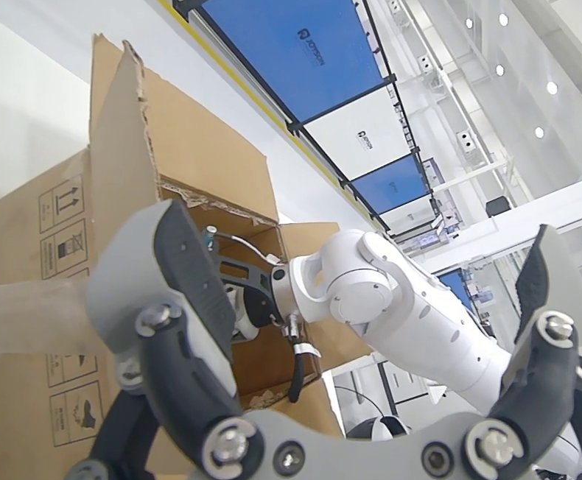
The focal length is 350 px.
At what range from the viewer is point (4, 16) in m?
1.214

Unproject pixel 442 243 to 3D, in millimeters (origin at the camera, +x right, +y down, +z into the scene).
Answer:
(2606, 75, 5784)

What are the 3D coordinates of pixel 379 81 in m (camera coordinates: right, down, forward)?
(0.816, -1.496, 3.120)

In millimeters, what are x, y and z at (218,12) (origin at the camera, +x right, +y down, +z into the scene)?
(-509, -1558, 2395)

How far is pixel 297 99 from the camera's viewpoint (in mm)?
3224

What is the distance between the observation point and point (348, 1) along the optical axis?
2.383 meters

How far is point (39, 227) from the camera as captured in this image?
29.7 cm

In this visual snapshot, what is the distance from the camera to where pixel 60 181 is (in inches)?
12.02

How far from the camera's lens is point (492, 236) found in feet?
16.937

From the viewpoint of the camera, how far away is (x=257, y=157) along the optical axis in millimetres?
565

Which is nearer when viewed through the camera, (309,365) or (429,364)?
(429,364)

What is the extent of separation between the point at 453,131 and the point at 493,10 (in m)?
2.129

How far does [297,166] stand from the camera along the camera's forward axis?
3334 millimetres

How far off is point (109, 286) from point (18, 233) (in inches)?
10.62

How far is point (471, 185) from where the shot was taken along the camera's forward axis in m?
5.974

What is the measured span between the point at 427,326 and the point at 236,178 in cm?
30.6

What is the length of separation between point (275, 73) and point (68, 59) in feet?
6.023

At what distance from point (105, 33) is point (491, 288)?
6.456 metres

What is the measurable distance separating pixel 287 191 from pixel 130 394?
2.844m

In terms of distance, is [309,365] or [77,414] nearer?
[77,414]

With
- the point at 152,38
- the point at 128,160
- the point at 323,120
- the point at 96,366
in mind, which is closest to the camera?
the point at 128,160

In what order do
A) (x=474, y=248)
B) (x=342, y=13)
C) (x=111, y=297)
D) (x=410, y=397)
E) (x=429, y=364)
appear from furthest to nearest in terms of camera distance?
(x=474, y=248), (x=410, y=397), (x=342, y=13), (x=429, y=364), (x=111, y=297)

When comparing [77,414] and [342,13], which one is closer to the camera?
[77,414]
